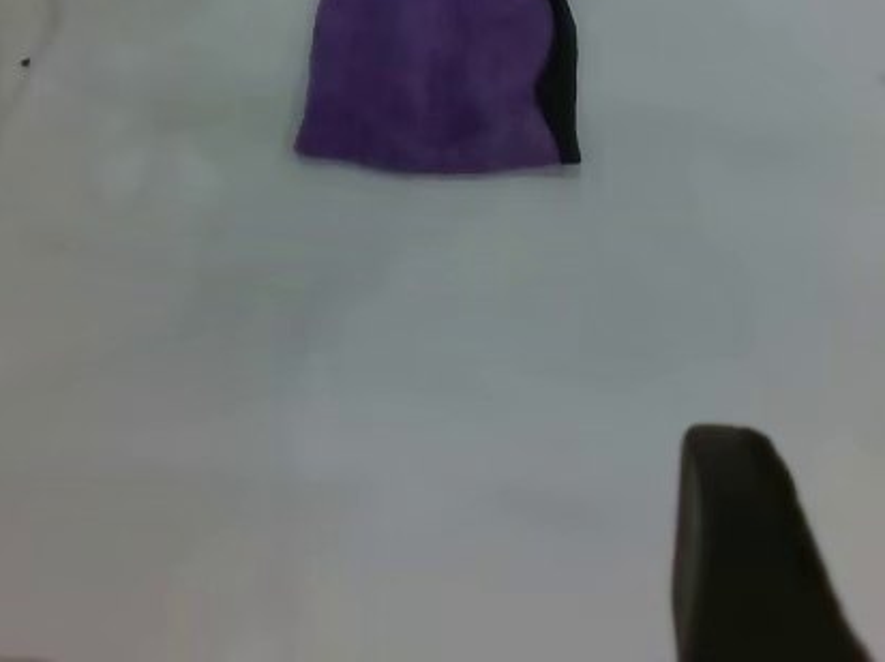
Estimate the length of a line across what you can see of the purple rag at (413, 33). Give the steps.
True size ≈ 11.4 cm
Endpoints: (319, 18), (575, 59)
Size in pixels = √((575 - 319)² + (59 - 18)²) = 259 px
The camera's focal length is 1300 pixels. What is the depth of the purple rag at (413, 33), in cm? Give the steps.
Depth = focal length · true size / size in pixels = 1300 · 11.4 / 259 = 57.2 cm
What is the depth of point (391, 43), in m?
0.569
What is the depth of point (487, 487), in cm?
47.5
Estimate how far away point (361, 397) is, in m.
0.492
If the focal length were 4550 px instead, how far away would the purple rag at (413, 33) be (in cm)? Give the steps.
Depth = focal length · true size / size in pixels = 4550 · 11.4 / 259 = 200.3 cm
